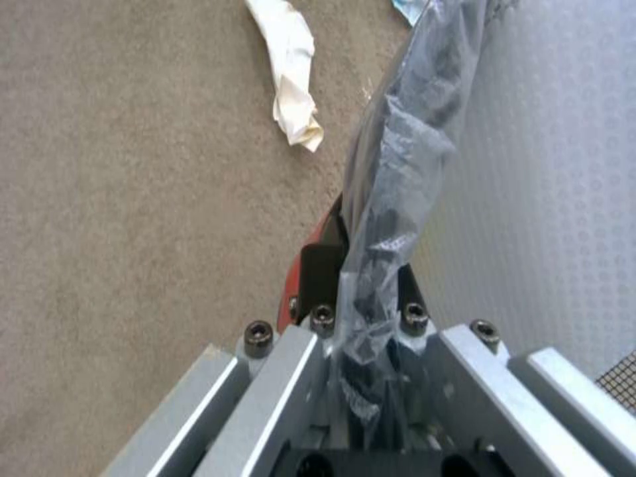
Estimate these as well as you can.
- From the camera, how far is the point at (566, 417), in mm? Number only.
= 71
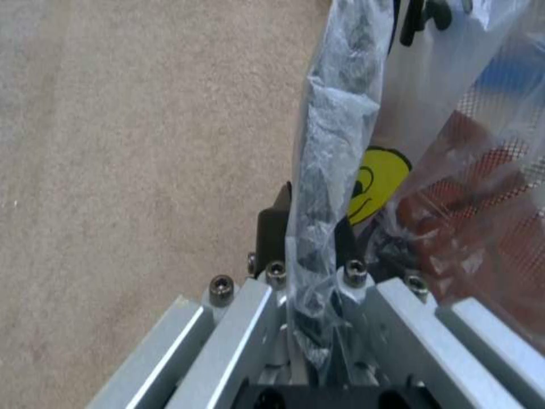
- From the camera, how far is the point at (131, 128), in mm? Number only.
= 384
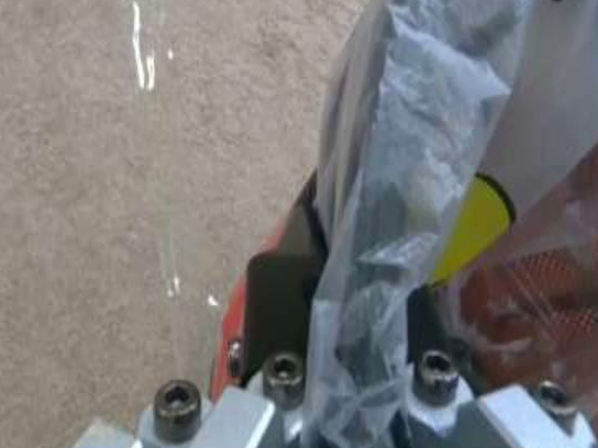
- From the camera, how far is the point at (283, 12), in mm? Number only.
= 512
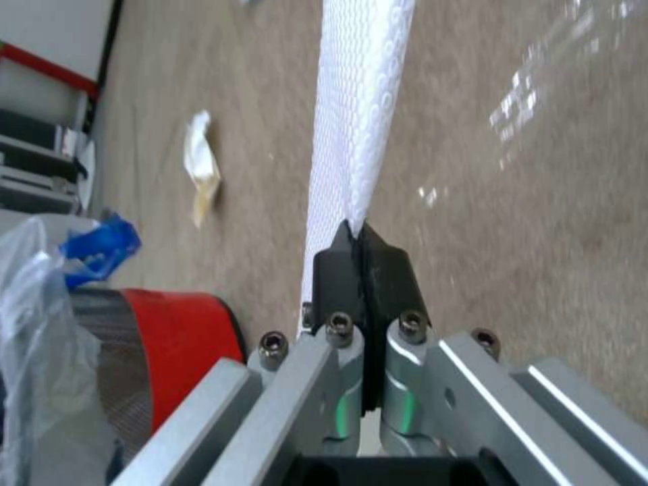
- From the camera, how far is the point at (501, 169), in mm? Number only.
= 252
